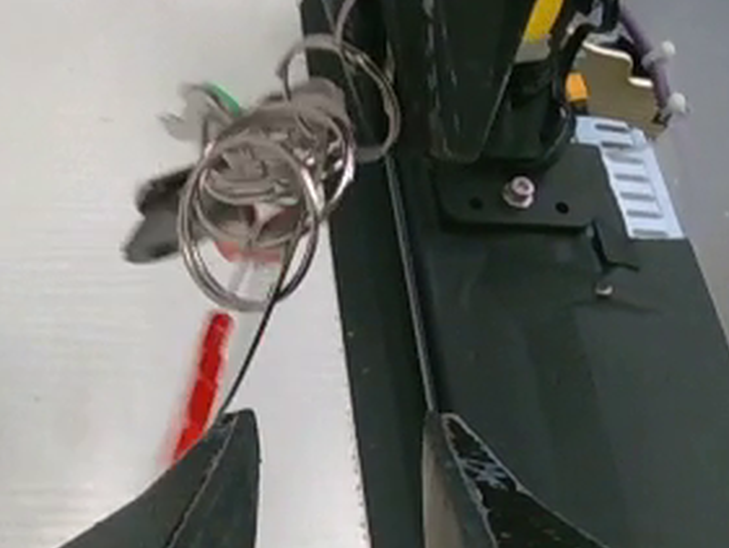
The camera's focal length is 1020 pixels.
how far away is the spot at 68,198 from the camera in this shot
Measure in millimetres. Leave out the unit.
392

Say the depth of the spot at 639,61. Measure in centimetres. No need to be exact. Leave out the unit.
53

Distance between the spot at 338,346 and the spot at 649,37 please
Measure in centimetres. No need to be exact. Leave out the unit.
27

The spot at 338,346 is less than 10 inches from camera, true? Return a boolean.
False

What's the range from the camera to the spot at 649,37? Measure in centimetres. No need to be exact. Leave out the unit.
54

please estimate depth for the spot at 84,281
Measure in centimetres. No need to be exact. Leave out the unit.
37

